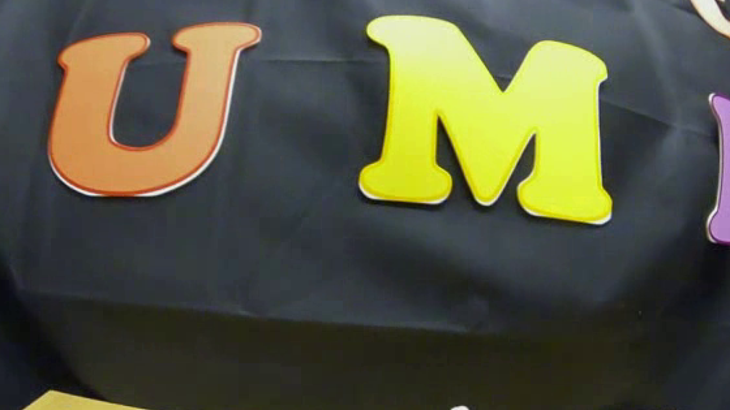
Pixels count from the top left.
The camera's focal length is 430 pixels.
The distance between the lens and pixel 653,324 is 55 cm.
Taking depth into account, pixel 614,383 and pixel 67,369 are 89 cm apart.
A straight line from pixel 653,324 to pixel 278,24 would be 80 cm long.
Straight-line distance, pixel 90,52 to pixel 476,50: 57 cm.
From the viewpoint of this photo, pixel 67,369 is 45 cm away.
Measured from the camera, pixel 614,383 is 55 cm away.
